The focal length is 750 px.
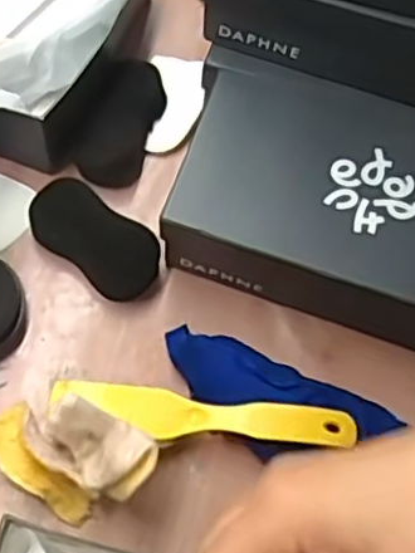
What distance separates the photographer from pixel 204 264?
0.650 m

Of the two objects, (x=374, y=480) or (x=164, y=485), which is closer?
(x=374, y=480)

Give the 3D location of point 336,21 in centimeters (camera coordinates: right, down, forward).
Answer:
(10.2, -20.1, 58.7)

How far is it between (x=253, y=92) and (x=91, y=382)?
27.7cm

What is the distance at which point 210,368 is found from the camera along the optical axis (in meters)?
0.616

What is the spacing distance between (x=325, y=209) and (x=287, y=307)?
0.347 ft

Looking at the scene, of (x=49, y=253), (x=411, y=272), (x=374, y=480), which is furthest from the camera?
(x=49, y=253)

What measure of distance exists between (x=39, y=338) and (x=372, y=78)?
1.174ft

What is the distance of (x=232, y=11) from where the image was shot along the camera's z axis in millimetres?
617

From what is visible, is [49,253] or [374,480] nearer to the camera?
[374,480]

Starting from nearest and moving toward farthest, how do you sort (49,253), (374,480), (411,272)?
(374,480) → (411,272) → (49,253)

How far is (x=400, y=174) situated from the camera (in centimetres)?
61.6

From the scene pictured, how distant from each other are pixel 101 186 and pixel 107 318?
0.416 feet

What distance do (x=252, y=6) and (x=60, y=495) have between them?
410 millimetres

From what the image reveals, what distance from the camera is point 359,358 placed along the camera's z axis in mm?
663

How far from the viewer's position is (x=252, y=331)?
0.663m

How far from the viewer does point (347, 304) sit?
0.640 meters

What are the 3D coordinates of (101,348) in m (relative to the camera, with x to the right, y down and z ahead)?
(-0.091, 0.059, 0.649)

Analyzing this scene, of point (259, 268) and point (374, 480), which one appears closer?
point (374, 480)

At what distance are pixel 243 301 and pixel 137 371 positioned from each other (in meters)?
0.111

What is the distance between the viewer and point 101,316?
0.663 meters

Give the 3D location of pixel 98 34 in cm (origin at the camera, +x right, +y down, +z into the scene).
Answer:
(-10.3, -23.2, 69.0)

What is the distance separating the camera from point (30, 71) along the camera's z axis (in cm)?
65.6
